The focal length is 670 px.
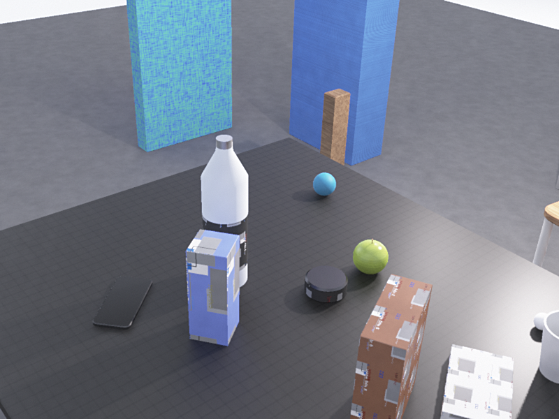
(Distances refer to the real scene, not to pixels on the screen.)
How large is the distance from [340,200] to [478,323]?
513 millimetres

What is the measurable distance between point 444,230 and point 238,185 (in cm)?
57.2

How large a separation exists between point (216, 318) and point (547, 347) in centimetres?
56.2

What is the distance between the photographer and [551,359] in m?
1.129

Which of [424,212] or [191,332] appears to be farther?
[424,212]

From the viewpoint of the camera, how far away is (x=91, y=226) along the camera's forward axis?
152.8cm

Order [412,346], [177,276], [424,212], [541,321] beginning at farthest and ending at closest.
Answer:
[424,212] → [177,276] → [541,321] → [412,346]

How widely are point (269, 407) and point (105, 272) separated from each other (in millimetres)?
490

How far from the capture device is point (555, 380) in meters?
1.146

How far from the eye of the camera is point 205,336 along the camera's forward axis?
120.2 centimetres

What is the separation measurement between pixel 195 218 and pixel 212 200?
34.4cm

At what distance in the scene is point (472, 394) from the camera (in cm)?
108.4

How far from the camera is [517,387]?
3.724 ft

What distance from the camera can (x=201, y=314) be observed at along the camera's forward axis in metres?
1.178

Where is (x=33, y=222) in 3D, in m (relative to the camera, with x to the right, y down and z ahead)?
(-0.561, 0.029, 1.536)

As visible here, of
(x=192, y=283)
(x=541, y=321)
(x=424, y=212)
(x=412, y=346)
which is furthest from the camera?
(x=424, y=212)

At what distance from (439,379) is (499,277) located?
0.353 m

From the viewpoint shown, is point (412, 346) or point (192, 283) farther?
point (192, 283)

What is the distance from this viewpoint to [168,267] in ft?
4.602

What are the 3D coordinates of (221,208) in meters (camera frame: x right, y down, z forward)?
(-0.106, -0.002, 1.245)

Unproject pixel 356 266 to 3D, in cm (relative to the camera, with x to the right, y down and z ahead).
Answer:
(15.9, 11.7, 139.0)

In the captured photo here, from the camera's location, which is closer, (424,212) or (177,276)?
(177,276)

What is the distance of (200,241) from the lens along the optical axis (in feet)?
3.746
